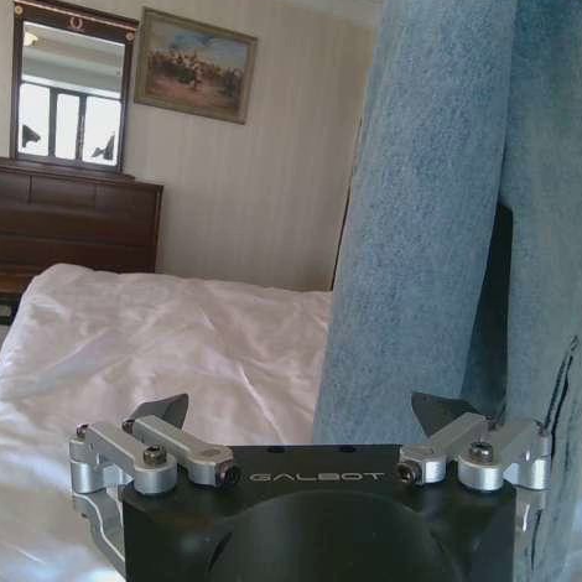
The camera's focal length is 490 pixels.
Is the framed painting's width under 2 feet?
1. Yes
2. No
2.
The rumpled white sheet — depth?
1. 2 feet
2. 3 feet
2.
Camera-to-dark wooden dresser range?
1. 6 feet
2. 10 feet
3. 4 feet
4. 3 feet
2.
